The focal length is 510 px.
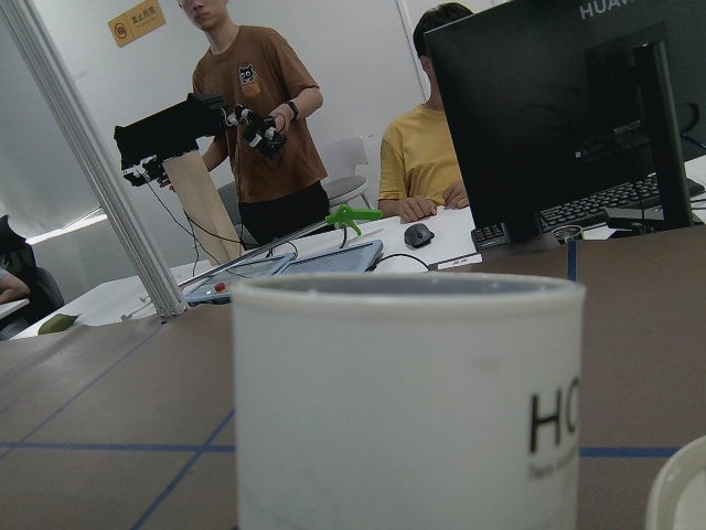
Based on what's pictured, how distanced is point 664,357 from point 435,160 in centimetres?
122.8

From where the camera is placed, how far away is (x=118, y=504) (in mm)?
555

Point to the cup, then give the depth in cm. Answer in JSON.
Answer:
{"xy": [397, 409], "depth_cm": 10.9}

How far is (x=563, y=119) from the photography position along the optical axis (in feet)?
2.523

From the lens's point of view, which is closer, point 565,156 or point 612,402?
point 612,402

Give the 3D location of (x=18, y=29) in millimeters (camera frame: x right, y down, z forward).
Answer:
(-590, -410, 889)

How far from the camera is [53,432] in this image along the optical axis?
781mm

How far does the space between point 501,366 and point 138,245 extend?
40.39 inches

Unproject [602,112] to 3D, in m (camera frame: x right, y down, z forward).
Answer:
(0.374, -0.227, 0.766)

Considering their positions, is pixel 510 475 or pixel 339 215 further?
pixel 339 215

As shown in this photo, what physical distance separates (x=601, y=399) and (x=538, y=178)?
445mm

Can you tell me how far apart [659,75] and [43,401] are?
1.106m

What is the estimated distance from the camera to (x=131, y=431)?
69.8 cm

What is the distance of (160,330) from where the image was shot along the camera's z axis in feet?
3.414

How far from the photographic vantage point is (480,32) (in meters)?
0.725

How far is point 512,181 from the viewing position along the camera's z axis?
809 mm

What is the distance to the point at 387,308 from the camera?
0.109 meters

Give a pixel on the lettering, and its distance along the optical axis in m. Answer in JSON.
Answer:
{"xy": [560, 424], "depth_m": 0.130}

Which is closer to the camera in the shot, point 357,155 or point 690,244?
point 690,244
